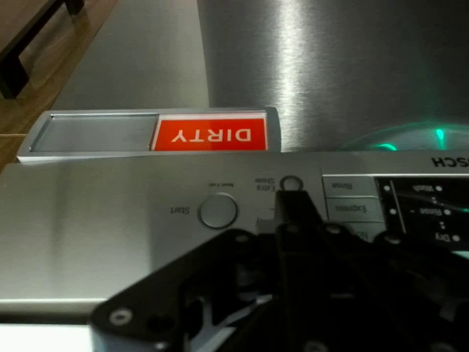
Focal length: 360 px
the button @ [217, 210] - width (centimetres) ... 2
